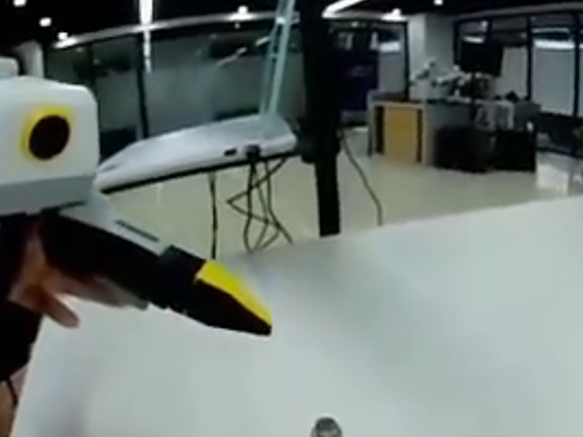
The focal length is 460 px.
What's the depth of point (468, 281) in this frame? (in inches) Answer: 18.4
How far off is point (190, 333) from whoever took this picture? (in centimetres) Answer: 41.6
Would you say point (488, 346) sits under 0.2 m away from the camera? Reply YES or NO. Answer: NO
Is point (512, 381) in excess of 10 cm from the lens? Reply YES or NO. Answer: YES
